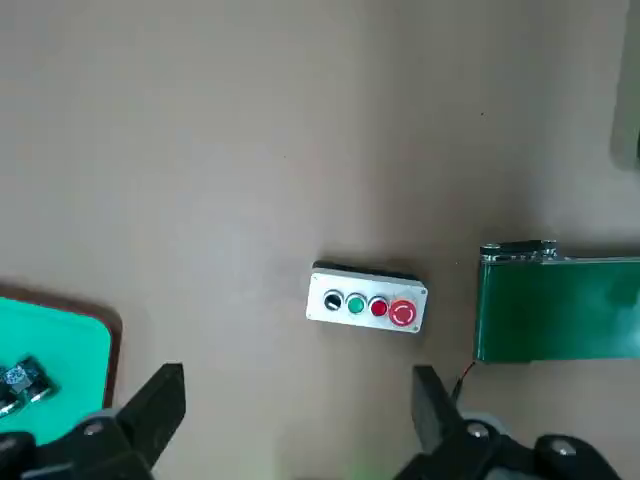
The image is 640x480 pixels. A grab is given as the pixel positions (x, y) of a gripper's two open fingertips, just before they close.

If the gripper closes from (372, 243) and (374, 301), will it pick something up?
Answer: No

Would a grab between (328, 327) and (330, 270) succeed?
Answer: No

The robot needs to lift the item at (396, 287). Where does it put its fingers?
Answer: [[378, 330], [382, 272]]

